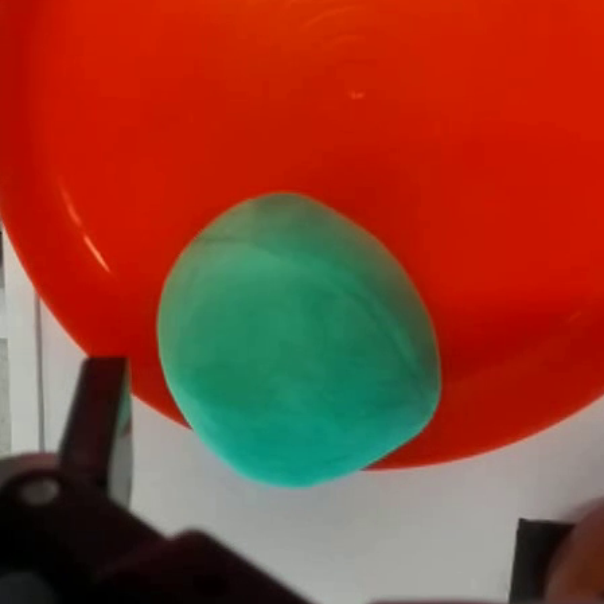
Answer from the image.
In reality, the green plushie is 5.6 cm wide.
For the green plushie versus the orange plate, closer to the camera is the green plushie.
